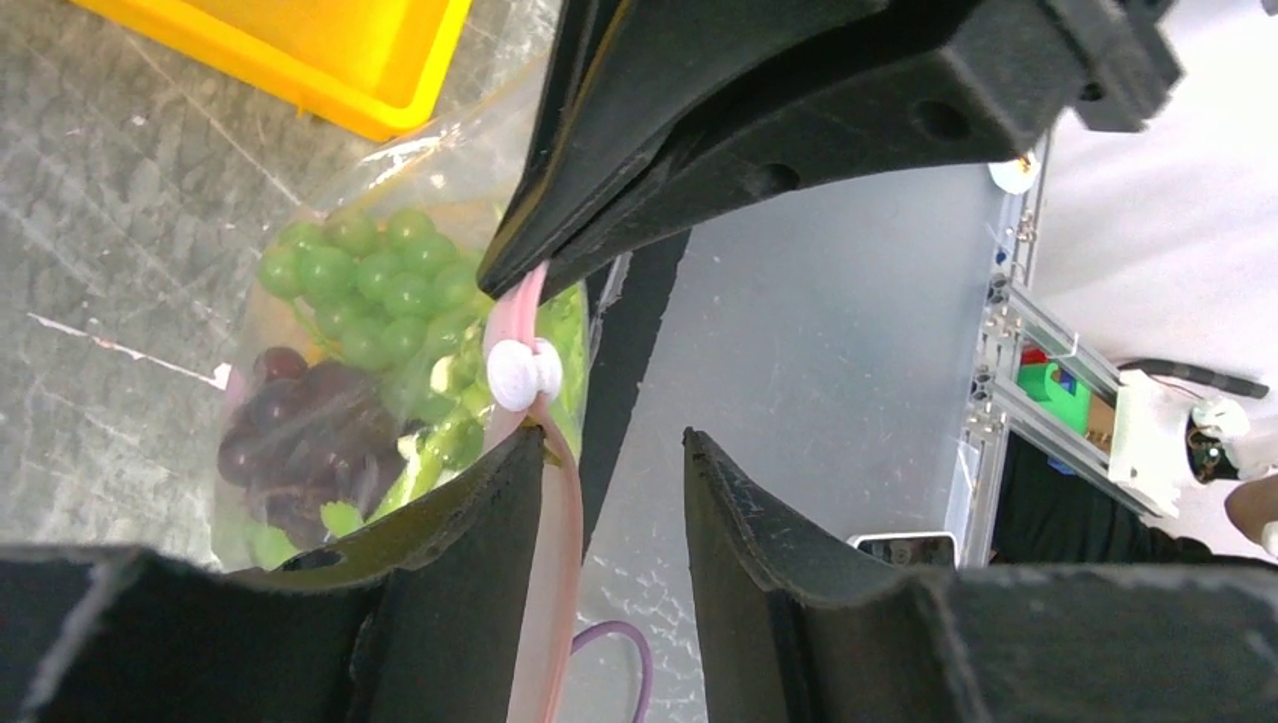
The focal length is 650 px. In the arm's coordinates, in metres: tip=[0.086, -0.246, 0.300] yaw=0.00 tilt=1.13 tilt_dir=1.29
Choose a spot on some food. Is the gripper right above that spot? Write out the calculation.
Food: pixel (388, 312)
Going straight down, the gripper lands at: (384, 456)
Gap right in the picture ≈ -0.036 m
Gap up in the picture ≈ 0.044 m
Picture right, in the arm's axes = (cos(yaw), sin(yaw)) = (cos(0.00), sin(0.00)) = (1.000, 0.000)
Picture up, in the arm's axes = (-sin(yaw), cos(yaw)) = (0.000, 1.000)
Move = gap right × picture right + gap up × picture up = -0.036 × (1.000, 0.000) + 0.044 × (0.000, 1.000) = (-0.036, 0.044) m
New position = tip + move = (0.086, -0.246) + (-0.036, 0.044) = (0.050, -0.202) m
Distance to move = √((-0.036)² + 0.044²) = 0.057 m
Lined up (within 0.02 m)? 0.057 ≥ 0.02, so no
